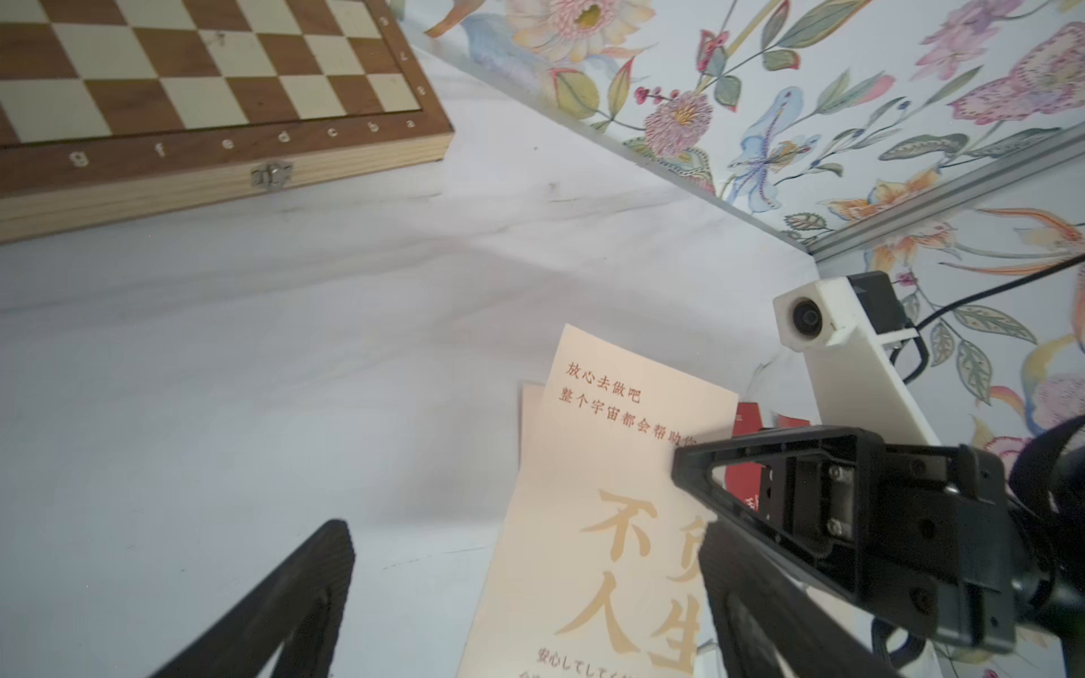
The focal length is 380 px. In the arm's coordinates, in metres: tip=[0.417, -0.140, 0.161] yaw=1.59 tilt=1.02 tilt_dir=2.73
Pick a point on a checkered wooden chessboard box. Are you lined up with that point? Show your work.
Checkered wooden chessboard box: at (156, 95)
Going straight down, the gripper lands at: (389, 526)
Error right in the picture ~ -0.139 m
Error up in the picture ~ 0.171 m
Picture right, in the arm's axes = (cos(yaw), sin(yaw)) = (cos(1.59), sin(1.59)) = (-0.019, 1.000)
Picture up, in the arm's axes = (-sin(yaw), cos(yaw)) = (-1.000, -0.019)
Move = error right * picture right + error up * picture up = -0.139 * (-0.019, 1.000) + 0.171 * (-1.000, -0.019) = (-0.168, -0.142) m
Goal = tip + move = (0.417, -0.140) + (-0.168, -0.142) = (0.249, -0.282) m
Distance to move = sqrt((-0.168)**2 + (-0.142)**2) = 0.220 m
Lined up (within 0.02 m)? 0.220 >= 0.02, so no
